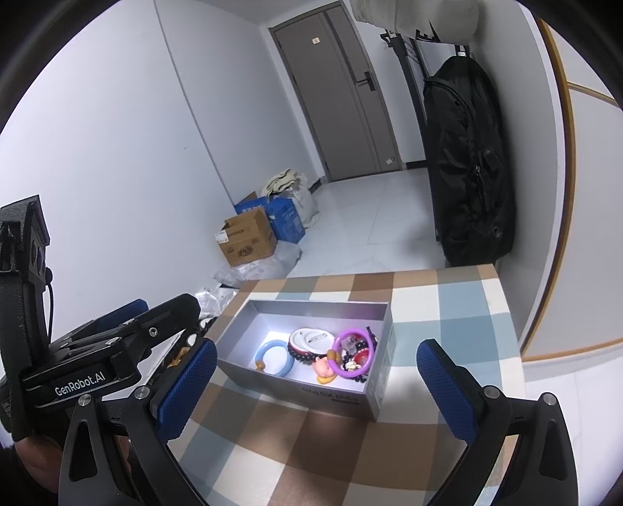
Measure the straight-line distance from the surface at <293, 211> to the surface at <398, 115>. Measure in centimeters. about 151.4 centimeters
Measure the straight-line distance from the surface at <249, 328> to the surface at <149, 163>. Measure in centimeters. about 108.2 centimeters
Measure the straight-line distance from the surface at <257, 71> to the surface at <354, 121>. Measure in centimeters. about 109.0 centimeters
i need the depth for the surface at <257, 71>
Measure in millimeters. about 1559 millimeters
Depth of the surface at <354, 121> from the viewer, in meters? about 2.072 meters
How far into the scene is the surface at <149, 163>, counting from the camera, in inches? about 33.7 inches
